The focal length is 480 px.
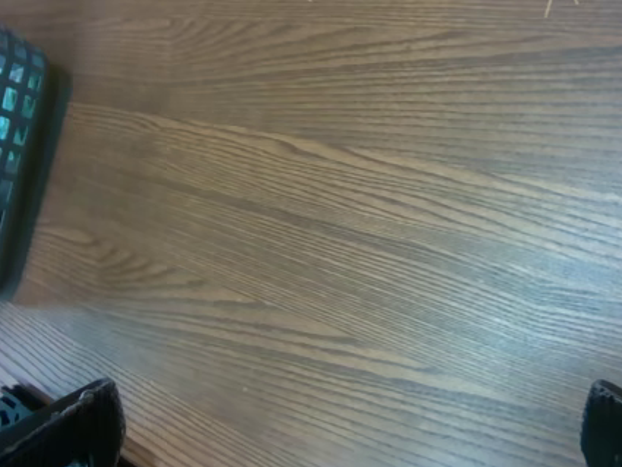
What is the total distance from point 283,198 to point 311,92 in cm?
10.9

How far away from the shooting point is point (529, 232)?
0.35 meters

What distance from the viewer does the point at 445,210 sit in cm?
38.6

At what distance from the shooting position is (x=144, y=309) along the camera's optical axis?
536 mm

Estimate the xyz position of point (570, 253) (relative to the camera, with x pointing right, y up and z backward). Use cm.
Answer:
(19.0, -1.5, -33.4)

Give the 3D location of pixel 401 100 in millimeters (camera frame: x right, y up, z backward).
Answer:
(82, 120, -423)

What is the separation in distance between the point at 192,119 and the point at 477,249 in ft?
1.16

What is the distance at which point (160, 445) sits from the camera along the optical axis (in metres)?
0.49

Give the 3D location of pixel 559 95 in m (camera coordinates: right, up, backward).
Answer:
(0.195, 0.108, -0.355)

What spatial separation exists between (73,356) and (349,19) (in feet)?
1.61

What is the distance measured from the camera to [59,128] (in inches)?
26.41

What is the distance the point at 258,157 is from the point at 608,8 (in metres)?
0.33

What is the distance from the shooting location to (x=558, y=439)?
318 millimetres

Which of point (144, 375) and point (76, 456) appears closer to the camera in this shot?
point (76, 456)

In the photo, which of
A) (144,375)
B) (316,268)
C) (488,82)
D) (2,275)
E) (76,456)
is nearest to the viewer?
(76,456)

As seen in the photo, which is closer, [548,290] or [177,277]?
[548,290]

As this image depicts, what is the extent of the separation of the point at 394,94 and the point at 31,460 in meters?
0.41

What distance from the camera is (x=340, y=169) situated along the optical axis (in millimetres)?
443

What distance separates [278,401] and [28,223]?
440 mm

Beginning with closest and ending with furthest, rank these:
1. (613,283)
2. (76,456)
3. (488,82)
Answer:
(76,456) < (613,283) < (488,82)

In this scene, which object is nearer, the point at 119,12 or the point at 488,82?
the point at 488,82

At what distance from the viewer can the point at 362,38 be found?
45.5 centimetres

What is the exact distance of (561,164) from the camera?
346 millimetres
